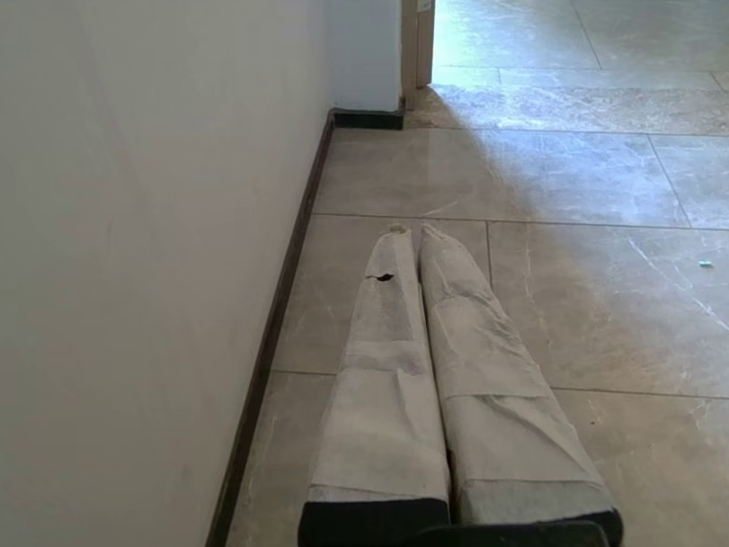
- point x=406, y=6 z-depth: 1.357 metres
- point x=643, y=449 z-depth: 0.813 metres
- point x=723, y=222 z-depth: 1.172 metres
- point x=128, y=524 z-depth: 0.504 metres
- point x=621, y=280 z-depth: 1.059 metres
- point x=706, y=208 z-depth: 1.209 metres
